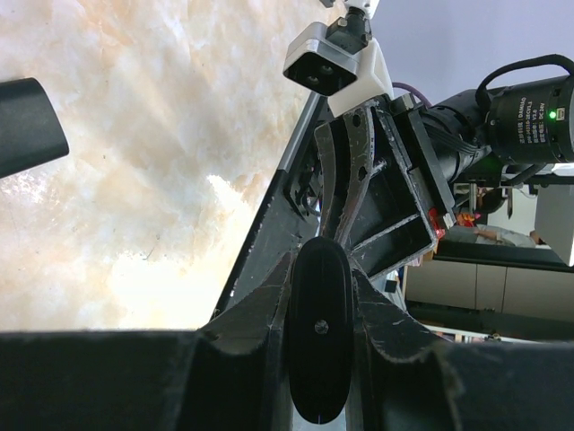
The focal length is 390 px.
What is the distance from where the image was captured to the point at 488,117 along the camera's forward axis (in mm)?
265

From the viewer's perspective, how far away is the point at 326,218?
253 mm

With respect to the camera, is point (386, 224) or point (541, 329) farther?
point (541, 329)

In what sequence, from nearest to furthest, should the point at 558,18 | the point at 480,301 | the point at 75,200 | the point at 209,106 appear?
the point at 75,200, the point at 209,106, the point at 558,18, the point at 480,301

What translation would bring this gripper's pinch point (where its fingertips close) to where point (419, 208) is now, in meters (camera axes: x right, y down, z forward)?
(0.070, -0.024, 0.086)

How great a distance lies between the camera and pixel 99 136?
0.782 ft

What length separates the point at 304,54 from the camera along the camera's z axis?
24.5cm

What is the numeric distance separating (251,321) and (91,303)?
190 millimetres

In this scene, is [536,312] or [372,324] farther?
[536,312]

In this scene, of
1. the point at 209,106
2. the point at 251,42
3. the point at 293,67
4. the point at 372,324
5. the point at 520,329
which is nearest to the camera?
the point at 372,324

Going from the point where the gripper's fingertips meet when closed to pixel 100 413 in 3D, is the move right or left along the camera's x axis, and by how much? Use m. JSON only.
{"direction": "left", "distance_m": 0.027}

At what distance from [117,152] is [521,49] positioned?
2.176 ft

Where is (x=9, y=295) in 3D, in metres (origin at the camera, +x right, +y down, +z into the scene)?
(-0.136, 0.040, 0.201)

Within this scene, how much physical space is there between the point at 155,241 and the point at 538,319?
4.858 meters

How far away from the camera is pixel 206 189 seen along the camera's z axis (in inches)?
12.81

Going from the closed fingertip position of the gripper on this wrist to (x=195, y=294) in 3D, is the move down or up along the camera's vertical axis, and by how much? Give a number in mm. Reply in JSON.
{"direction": "down", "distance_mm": 45}

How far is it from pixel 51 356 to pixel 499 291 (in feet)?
15.681

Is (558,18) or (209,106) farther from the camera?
(558,18)

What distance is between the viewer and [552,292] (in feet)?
12.590

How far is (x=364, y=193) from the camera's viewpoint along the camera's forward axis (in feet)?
0.750

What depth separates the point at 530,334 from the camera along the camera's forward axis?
3.915 meters

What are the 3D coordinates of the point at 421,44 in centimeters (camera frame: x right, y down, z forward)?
(24.1, -30.5, 67.0)

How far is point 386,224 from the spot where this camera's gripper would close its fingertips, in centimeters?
10.2

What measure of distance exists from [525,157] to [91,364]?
11.37 inches

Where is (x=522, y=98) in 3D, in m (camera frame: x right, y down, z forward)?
(0.157, -0.078, 0.245)

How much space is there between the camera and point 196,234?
0.318m

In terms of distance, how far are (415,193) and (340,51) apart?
10.3 cm
